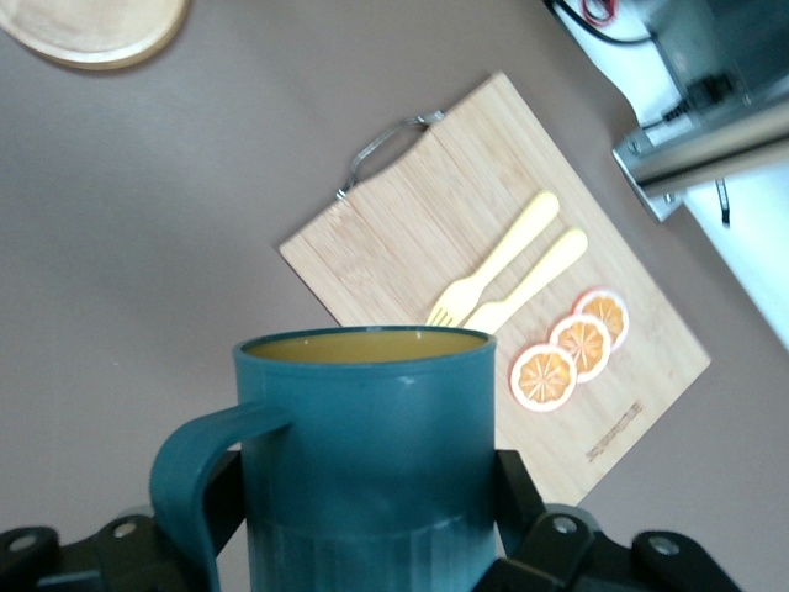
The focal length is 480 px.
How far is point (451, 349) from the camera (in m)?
0.17
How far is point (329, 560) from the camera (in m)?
0.12
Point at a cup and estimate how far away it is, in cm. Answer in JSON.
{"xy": [363, 424], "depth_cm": 11.1}
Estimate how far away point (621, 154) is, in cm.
43.3
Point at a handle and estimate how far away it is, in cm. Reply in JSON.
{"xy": [540, 210], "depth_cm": 39.7}
